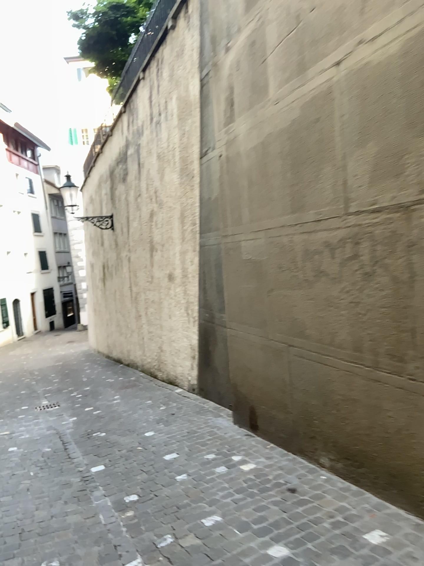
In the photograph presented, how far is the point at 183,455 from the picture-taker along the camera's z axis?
12.8 feet

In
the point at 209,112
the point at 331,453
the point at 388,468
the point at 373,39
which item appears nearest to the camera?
the point at 373,39

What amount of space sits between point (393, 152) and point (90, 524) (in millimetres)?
2798

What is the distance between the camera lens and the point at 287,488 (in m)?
2.97

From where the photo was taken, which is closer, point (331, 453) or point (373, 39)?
point (373, 39)

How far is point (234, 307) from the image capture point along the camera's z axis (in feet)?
14.9

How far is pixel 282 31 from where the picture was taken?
3299 millimetres

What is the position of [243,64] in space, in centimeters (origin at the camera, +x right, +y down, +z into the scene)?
(26, -175, 391)

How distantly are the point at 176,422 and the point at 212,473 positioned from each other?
61.3 inches

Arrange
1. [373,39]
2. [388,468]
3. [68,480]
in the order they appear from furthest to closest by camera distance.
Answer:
[68,480]
[388,468]
[373,39]

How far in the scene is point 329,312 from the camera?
3094mm

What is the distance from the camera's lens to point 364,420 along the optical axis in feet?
9.32

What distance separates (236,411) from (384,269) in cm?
265

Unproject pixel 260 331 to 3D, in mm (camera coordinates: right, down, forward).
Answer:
(421, 465, 4016)

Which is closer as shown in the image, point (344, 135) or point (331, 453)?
point (344, 135)

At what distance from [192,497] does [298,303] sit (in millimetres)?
1497

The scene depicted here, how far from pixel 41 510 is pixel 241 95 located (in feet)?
11.5

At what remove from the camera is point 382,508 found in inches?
102

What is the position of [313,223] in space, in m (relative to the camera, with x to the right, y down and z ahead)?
(0.68, -0.36, 3.16)

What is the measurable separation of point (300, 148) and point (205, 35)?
7.36 feet

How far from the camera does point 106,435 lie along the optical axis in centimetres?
475

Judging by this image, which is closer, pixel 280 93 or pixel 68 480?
pixel 280 93

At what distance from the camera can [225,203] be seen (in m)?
4.53
